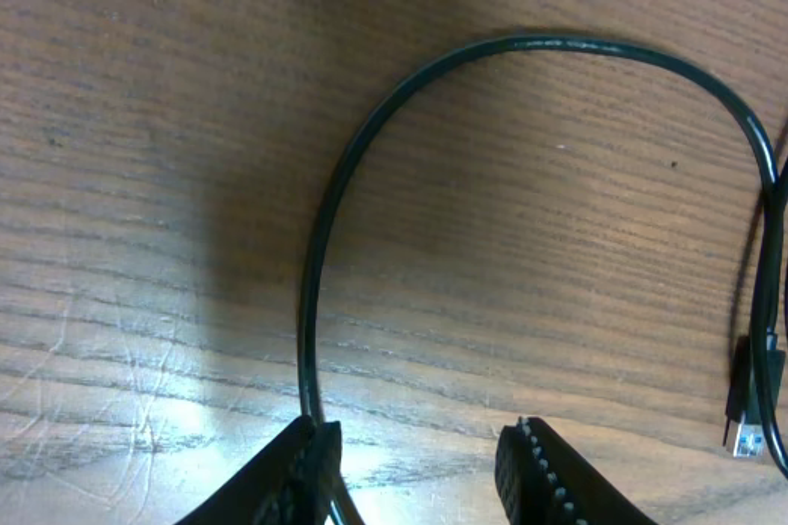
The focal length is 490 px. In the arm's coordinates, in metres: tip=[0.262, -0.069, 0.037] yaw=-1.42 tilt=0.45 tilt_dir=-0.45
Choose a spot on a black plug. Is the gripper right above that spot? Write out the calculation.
Black plug: at (743, 439)
Going straight down, the gripper lands at: (372, 375)
Offset right in the image ≈ 0.135 m
Offset up in the image ≈ -0.033 m
Image right, in the arm's axes = (cos(yaw), sin(yaw)) = (cos(-1.42), sin(-1.42)) = (0.150, -0.989)
Image up, in the arm's axes = (-sin(yaw), cos(yaw)) = (0.989, 0.150)
Move = offset right × image right + offset up × image up = 0.135 × (0.150, -0.989) + (-0.033) × (0.989, 0.150) = (-0.012, -0.138) m
Target = tip + move = (0.262, -0.069) + (-0.012, -0.138) = (0.250, -0.207) m
Distance to move = √((-0.012)² + (-0.138)²) = 0.139 m
Lined up (within 0.02 m)? 0.139 ≥ 0.02, so no
